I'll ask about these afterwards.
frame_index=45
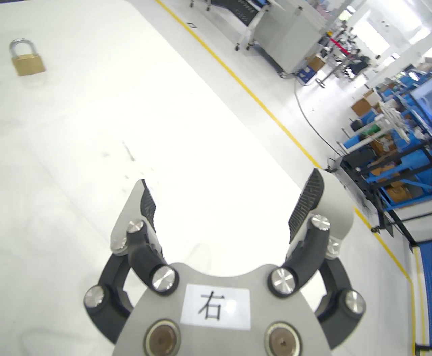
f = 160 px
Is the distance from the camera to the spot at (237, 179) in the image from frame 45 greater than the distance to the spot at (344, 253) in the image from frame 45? no
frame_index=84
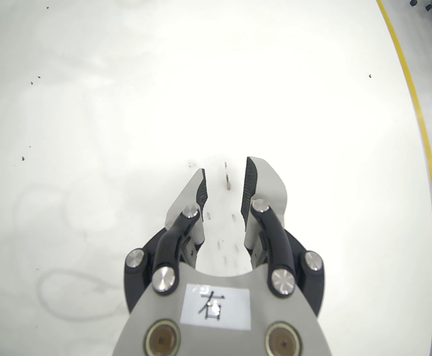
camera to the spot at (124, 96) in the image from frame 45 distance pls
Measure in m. 0.32
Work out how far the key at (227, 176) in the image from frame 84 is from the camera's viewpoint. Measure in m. 0.15
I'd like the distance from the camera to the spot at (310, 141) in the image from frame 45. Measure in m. 2.05
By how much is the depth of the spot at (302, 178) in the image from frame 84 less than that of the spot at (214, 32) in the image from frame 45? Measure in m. 2.06
